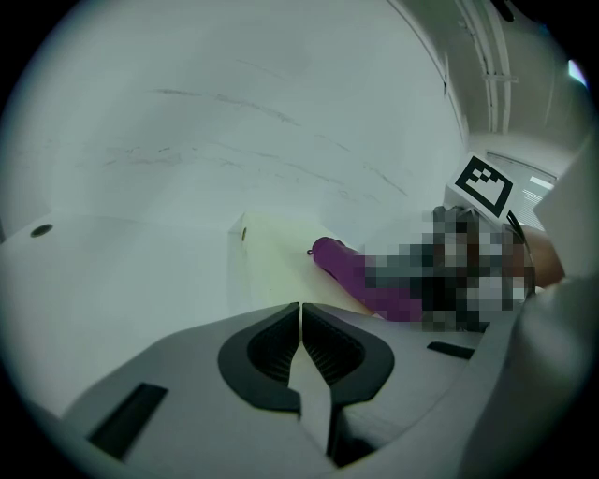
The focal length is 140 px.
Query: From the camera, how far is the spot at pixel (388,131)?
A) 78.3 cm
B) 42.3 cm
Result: B
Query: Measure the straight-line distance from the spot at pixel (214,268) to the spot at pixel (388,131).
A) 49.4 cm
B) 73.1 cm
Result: B
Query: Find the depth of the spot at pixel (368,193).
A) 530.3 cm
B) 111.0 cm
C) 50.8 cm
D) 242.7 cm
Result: C
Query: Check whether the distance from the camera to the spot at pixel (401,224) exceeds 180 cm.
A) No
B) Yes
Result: A
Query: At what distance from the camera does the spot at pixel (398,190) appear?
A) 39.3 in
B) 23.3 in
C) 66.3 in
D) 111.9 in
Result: B
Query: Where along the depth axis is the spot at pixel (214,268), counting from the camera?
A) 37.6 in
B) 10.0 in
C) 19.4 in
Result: B
